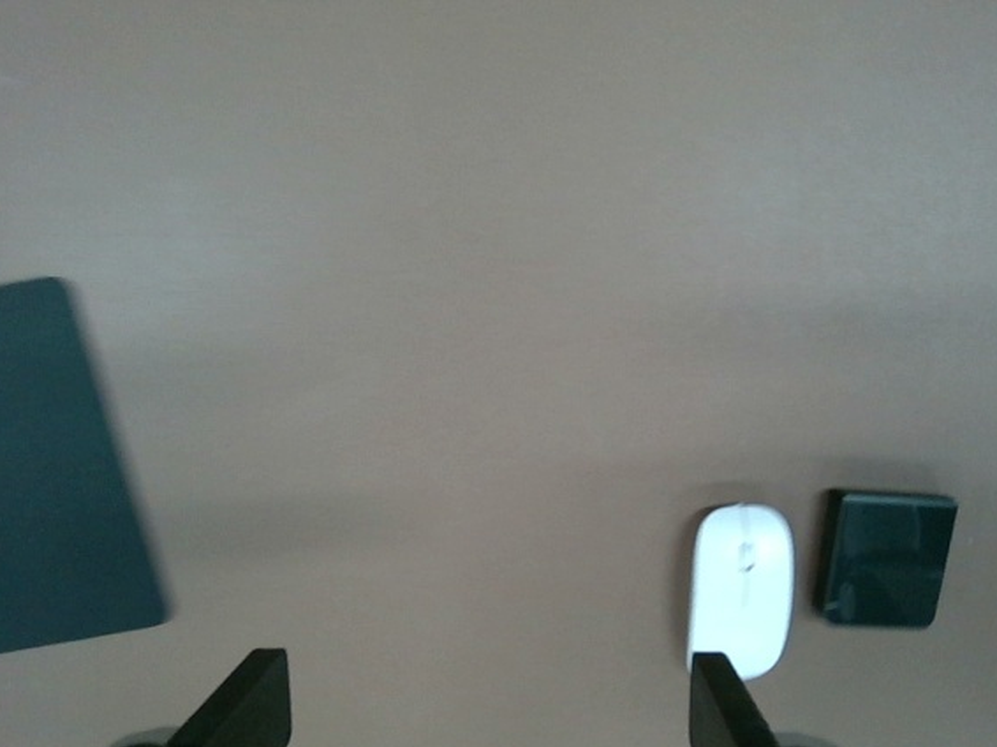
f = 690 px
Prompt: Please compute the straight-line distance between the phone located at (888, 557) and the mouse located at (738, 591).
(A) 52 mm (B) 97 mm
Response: B

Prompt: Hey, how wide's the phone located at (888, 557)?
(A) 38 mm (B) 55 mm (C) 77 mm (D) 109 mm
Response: C

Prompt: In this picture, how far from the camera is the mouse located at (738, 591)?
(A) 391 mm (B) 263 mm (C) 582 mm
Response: A

